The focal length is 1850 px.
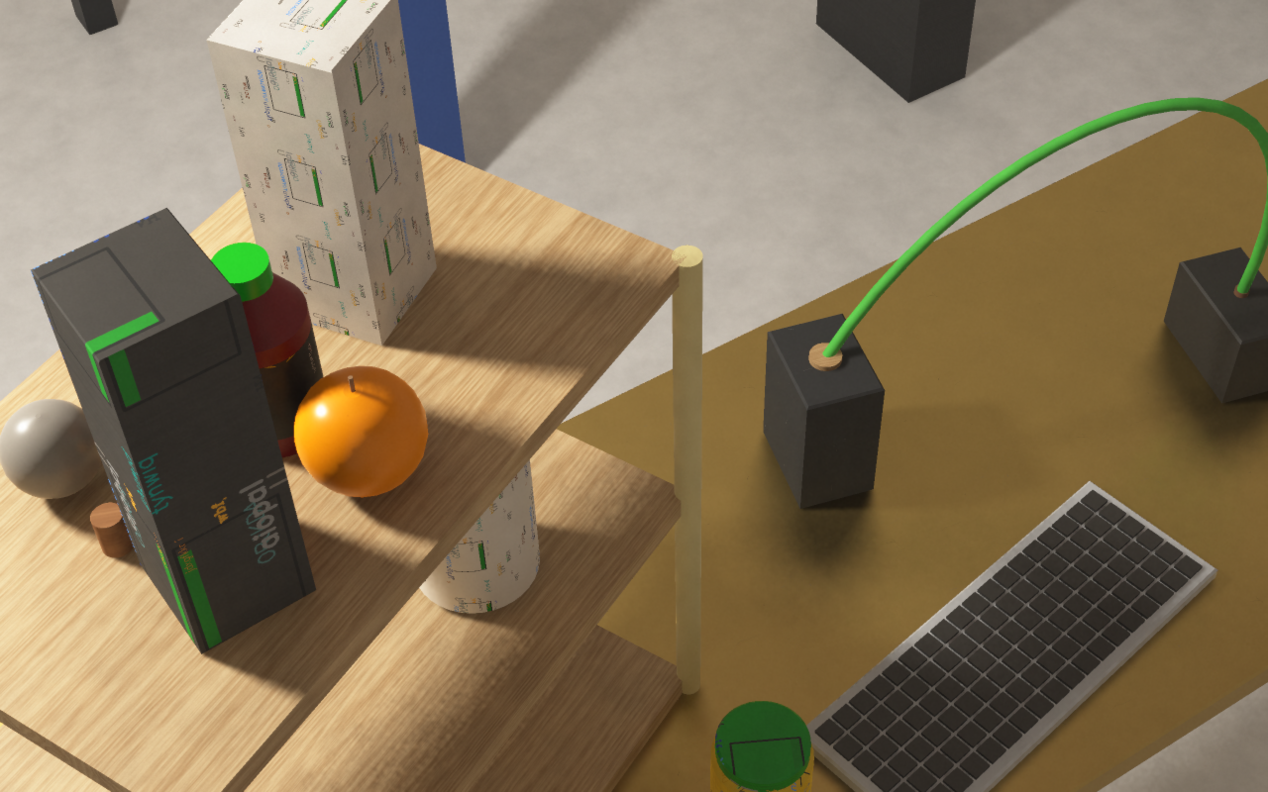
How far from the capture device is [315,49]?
93.1 centimetres

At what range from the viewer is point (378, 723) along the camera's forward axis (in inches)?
45.73

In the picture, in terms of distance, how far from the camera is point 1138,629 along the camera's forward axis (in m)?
1.468

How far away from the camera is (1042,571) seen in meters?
1.504

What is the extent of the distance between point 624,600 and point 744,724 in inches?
8.86

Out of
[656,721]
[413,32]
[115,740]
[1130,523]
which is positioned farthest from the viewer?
[413,32]

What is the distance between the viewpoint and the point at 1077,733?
4.668 ft

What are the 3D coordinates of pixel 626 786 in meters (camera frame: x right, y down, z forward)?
(-0.006, 0.295, 1.401)

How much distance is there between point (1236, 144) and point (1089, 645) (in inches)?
26.13

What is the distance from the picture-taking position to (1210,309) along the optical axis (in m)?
1.619

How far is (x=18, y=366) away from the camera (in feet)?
9.037

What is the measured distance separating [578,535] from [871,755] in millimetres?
312

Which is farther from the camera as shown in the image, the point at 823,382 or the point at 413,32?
the point at 413,32

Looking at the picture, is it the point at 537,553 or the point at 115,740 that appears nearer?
the point at 115,740

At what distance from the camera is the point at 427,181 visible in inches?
45.72

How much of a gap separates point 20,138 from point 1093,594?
221.7 cm

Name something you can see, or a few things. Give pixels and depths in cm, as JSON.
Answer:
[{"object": "box", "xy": [329, 154], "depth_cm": 96.5}, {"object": "cylinder", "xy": [111, 530], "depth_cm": 95.3}]

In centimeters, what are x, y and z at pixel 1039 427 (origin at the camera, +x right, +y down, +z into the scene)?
(35.6, 2.7, 162.9)
